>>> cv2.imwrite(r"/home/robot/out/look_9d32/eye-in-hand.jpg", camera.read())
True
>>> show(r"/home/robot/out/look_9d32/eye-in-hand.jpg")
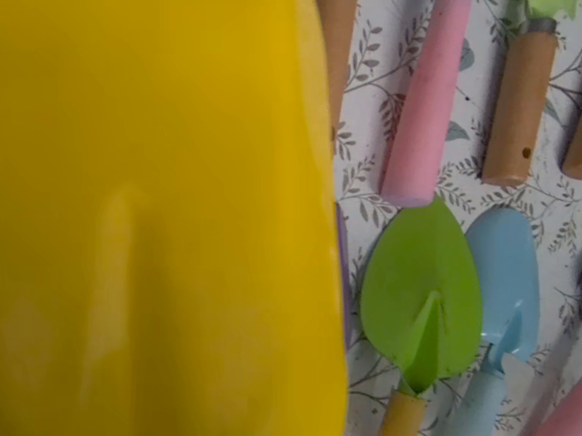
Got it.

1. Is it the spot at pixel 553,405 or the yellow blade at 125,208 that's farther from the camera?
The spot at pixel 553,405.
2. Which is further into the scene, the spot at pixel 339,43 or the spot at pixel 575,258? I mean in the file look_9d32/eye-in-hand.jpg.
The spot at pixel 575,258.
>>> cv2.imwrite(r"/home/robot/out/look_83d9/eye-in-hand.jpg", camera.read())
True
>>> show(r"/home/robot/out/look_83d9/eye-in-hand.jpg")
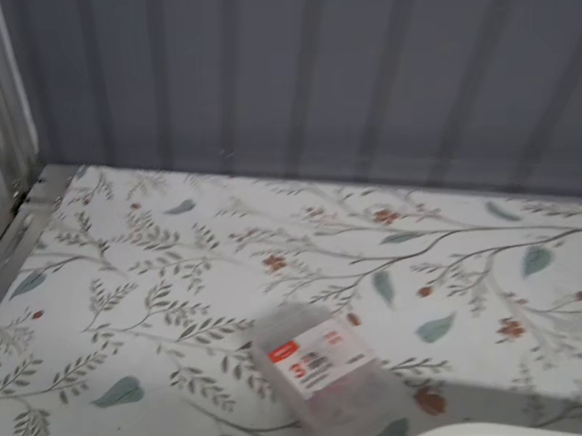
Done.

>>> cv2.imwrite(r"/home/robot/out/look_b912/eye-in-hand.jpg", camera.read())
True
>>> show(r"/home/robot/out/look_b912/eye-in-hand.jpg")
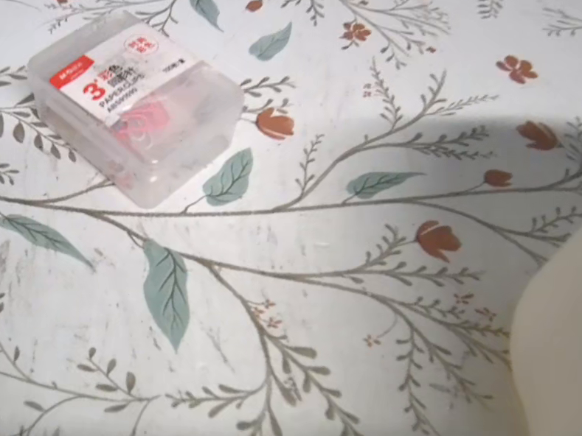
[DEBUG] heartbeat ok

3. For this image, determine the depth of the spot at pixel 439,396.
About 16.2 cm.
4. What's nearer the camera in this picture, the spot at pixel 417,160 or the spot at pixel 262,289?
The spot at pixel 262,289.
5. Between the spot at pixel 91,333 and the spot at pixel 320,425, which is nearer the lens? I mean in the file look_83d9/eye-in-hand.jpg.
The spot at pixel 320,425.
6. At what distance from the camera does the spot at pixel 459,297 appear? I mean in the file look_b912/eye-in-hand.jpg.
About 18.7 cm.
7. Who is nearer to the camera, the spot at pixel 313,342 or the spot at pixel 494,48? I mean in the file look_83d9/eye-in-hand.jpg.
The spot at pixel 313,342.
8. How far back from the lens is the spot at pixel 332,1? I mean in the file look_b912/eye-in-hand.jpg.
About 28.1 cm.
